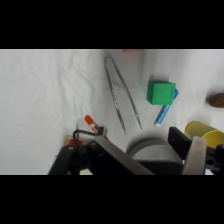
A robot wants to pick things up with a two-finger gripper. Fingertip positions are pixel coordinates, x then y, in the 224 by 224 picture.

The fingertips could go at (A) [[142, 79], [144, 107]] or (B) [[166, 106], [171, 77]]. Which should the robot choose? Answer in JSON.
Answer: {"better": "B", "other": "slips"}

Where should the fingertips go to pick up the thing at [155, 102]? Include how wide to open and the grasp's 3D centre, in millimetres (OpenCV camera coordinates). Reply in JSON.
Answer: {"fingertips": [[156, 106], [157, 77]], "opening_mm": 82, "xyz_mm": [127, -59, 342]}

